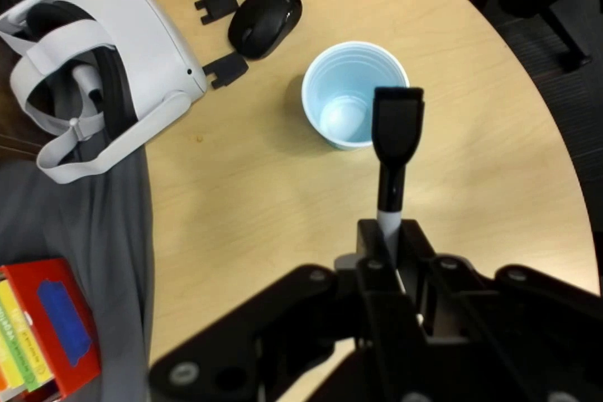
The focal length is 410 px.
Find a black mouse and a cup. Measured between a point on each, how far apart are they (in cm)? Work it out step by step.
Black mouse: pixel (265, 18), depth ≈ 46.0 cm
Cup: pixel (354, 67), depth ≈ 40.4 cm
Gap in the image plane ≈ 12.0 cm
Depth gap = 46.0 − 40.4 = 5.6 cm
Straight-line distance = √(gap in the image plane² + depth gap²) = √(12.0² + 5.6²) = 13.2 cm
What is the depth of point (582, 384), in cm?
7.3
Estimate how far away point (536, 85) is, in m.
1.20
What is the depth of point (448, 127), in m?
0.48
